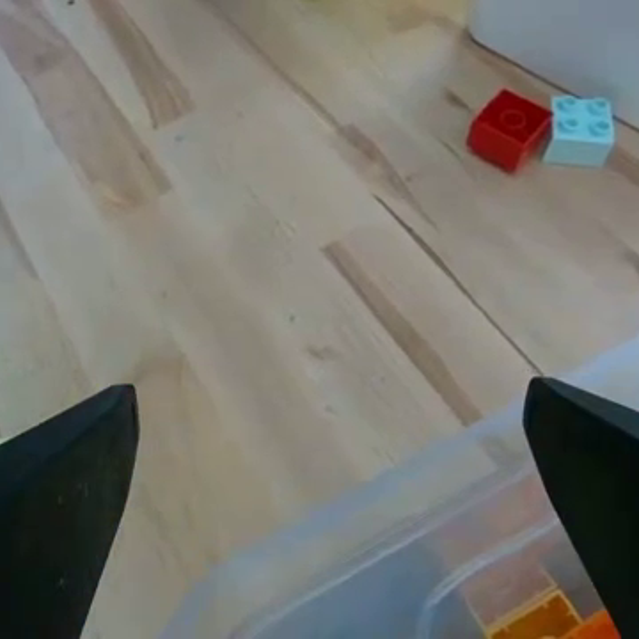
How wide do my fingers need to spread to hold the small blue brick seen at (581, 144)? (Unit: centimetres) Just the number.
3.0
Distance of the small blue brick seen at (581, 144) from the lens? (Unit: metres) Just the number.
0.306
